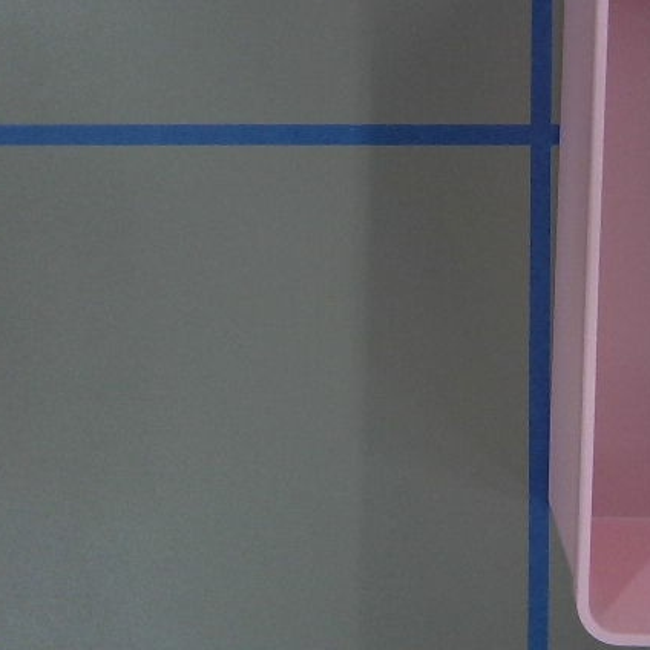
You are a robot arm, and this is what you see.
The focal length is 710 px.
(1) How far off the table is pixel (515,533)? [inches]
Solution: Around 0.0 inches
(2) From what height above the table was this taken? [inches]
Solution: Around 13.8 inches
